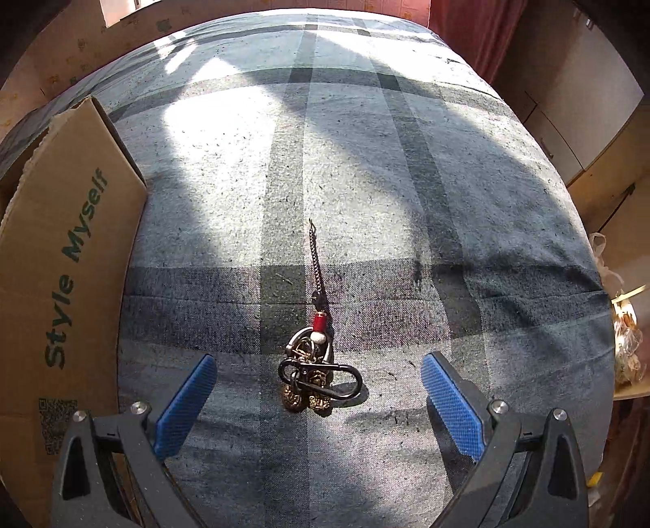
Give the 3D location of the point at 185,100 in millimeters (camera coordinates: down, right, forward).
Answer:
(-235, -174, 224)

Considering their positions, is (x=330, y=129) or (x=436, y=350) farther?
(x=330, y=129)

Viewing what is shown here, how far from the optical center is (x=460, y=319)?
14.1 cm

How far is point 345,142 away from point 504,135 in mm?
227

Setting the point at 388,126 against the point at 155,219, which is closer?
the point at 155,219

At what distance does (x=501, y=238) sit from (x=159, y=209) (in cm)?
27.8

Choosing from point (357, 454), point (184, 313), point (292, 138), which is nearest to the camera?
point (357, 454)

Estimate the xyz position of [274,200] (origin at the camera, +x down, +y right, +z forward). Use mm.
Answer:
(-57, -33, 168)

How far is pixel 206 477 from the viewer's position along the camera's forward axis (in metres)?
0.105

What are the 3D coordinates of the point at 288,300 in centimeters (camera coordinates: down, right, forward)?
(1.1, -1.9, 14.5)

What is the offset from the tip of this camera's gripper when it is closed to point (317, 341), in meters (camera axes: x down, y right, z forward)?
(-0.004, -0.003, 0.005)

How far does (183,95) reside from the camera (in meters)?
0.229

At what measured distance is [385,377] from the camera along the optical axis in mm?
131

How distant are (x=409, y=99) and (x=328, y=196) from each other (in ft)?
0.652

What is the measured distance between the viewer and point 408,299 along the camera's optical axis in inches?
5.72

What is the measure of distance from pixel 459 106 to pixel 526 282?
0.818ft

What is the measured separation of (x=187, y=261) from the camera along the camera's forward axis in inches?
5.96

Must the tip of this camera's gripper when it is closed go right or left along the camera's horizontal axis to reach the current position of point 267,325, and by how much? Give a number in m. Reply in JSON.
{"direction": "left", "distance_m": 0.032}

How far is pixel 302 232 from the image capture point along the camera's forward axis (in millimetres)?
160

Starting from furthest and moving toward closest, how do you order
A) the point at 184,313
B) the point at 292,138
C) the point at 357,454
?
the point at 292,138 → the point at 184,313 → the point at 357,454

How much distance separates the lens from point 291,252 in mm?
155

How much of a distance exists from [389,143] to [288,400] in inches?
8.53

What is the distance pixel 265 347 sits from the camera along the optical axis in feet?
0.448

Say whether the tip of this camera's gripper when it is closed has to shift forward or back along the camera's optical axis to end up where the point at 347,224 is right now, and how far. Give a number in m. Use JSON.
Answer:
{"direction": "forward", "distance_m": 0.033}

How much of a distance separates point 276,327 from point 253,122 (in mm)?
194

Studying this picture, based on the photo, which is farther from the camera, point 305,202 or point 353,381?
point 305,202

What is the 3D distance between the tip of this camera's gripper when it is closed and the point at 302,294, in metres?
0.036
